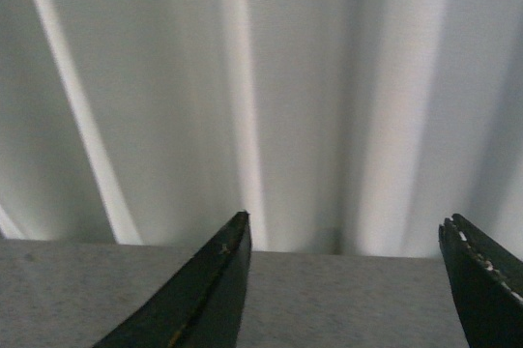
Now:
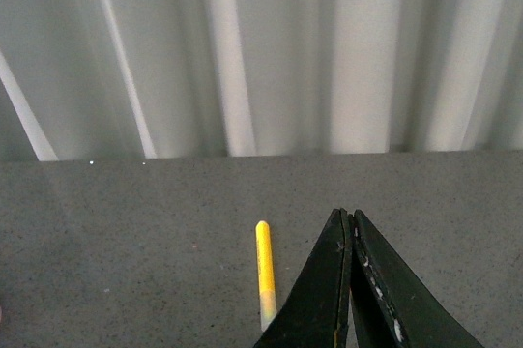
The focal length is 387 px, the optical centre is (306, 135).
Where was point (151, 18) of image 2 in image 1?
[291, 86]
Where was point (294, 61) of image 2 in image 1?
[477, 141]
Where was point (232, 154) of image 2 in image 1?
[367, 253]
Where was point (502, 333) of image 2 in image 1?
out of view
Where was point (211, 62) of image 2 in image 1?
[359, 140]
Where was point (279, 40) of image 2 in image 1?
[469, 116]
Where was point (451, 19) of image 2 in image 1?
out of view
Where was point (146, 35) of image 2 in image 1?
[282, 109]
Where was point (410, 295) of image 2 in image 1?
on the gripper
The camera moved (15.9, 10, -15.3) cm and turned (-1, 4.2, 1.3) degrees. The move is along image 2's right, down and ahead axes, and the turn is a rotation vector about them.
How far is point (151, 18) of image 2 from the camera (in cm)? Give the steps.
In image 1: (291, 86)
Lens distortion: small
With the camera's turn undone = (291, 86) rotated by (1, -4.2, -1.3) degrees = (261, 80)
Disparity in x = 261 - 151 = 110 px
Pixels from centre = 261 - 306 = -45 px
Depth = (focal length * move right - pixels from centre * move ahead) / disparity = (387 * 15.9 - (-45) * (-15.3)) / 110 = (6153.3 - 688.5) / 110 = 5464.8 / 110 = 49.7 cm
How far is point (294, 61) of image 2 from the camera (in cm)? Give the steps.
In image 1: (477, 141)
Lens distortion: small
With the camera's turn undone = (477, 141) rotated by (1, -4.2, -1.3) degrees = (444, 131)
Disparity in x = 444 - 294 = 150 px
Pixels from centre = 444 - 306 = 138 px
Depth = (focal length * move right - pixels from centre * move ahead) / disparity = (387 * 15.9 - 138 * (-15.3)) / 150 = (6153.3 - (-2111.4)) / 150 = 8264.7 / 150 = 55.1 cm
